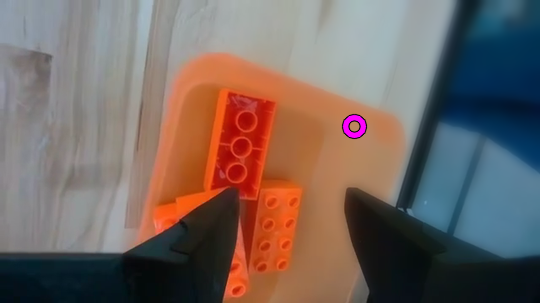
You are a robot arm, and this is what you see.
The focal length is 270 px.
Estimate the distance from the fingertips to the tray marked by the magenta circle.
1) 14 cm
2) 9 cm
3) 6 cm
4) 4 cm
1
